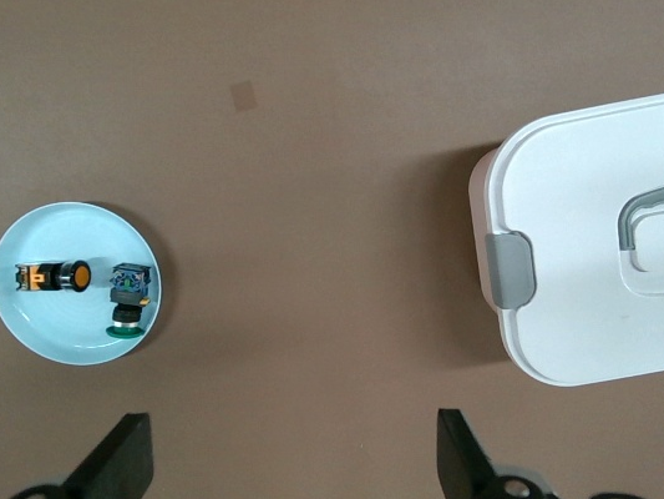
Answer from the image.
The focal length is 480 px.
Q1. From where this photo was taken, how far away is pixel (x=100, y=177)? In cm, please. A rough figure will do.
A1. 52

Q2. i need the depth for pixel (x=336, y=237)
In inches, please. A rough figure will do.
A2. 21

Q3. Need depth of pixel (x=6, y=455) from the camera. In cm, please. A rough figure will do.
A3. 57

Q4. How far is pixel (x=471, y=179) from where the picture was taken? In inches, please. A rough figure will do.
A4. 20

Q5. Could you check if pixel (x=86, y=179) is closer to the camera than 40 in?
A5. Yes.

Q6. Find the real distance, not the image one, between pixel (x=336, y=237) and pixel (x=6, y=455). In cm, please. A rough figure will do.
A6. 47

